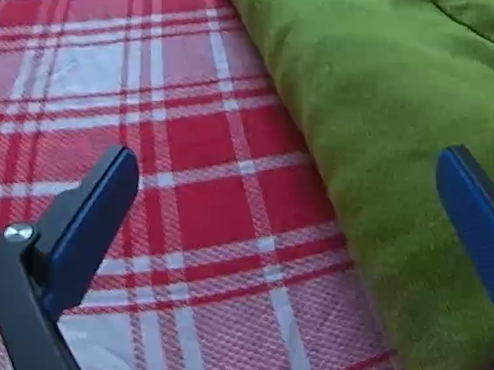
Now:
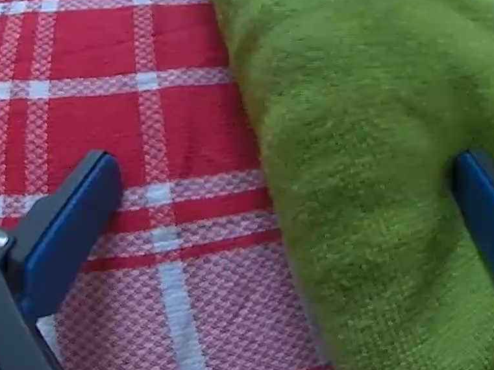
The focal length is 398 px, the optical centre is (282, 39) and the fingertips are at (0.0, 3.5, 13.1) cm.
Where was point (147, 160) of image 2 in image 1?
[254, 222]
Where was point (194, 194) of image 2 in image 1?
[290, 242]
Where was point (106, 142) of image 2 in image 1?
[222, 212]
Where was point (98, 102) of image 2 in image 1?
[212, 184]
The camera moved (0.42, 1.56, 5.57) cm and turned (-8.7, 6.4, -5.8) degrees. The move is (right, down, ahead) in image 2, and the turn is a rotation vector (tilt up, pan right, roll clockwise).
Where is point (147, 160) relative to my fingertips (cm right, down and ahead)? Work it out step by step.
Same point in image 1: (254, 222)
Lens distortion: too large to triangulate
Depth ≈ 11.6 cm
Right of the camera ≈ -4.2 cm
Down from the camera ≈ 3.8 cm
Offset = (right, down, depth) - fingertips = (-4.2, 3.8, 11.6) - (0.0, 3.5, 13.1) = (-4.2, 0.3, -1.5) cm
Is that point where the fingertips would close? maybe
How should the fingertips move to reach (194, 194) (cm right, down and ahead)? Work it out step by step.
Same point in image 1: (290, 242)
Lens distortion: too large to triangulate
Depth ≈ 11.3 cm
Right of the camera ≈ -2.7 cm
Down from the camera ≈ 4.7 cm
Offset = (right, down, depth) - fingertips = (-2.7, 4.7, 11.3) - (0.0, 3.5, 13.1) = (-2.7, 1.2, -1.8) cm
Is that point where the fingertips would close? maybe
